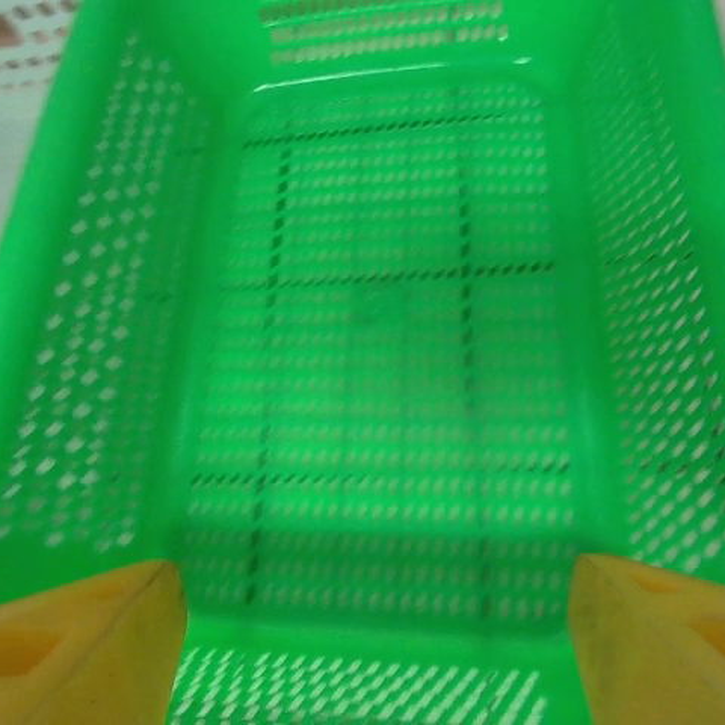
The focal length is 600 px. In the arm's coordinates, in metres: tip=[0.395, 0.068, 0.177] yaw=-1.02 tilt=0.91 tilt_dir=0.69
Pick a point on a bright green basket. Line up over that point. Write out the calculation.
Bright green basket: pixel (381, 313)
Going straight down, the gripper lands at: (445, 622)
Error right in the image ≈ -0.021 m
Error up in the image ≈ 0.140 m
Image right, in the arm's axes = (cos(yaw), sin(yaw)) = (cos(-1.02), sin(-1.02)) = (0.523, -0.852)
Image up, in the arm's axes = (-sin(yaw), cos(yaw)) = (0.852, 0.523)
Move = error right * image right + error up * image up = -0.021 * (0.523, -0.852) + 0.140 * (0.852, 0.523) = (0.108, 0.091) m
Target = tip + move = (0.395, 0.068) + (0.108, 0.091) = (0.503, 0.159) m
Length of the move = sqrt(0.108^2 + 0.091^2) = 0.141 m
Lined up to begin with (within 0.02 m)? 0.141 >= 0.02, so no
